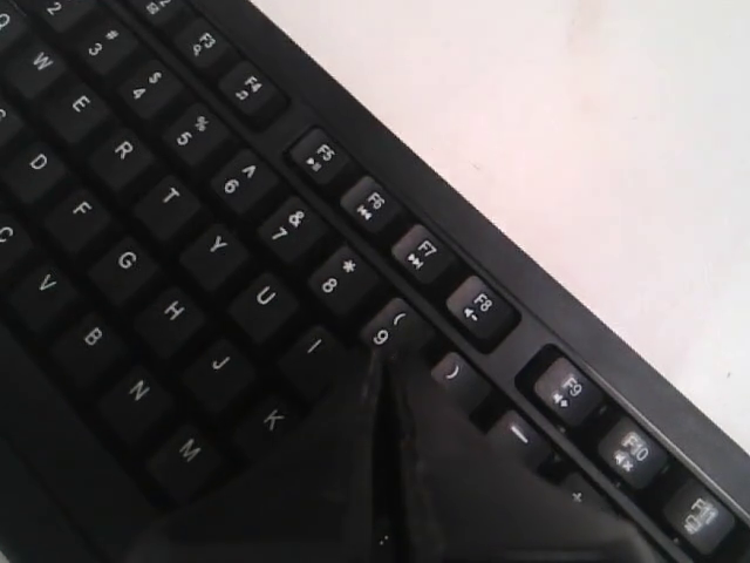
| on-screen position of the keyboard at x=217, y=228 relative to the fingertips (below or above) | above |
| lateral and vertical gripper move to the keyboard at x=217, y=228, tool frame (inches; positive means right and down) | [-1.7, -1.1] |
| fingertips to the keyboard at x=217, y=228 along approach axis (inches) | 1.8 |
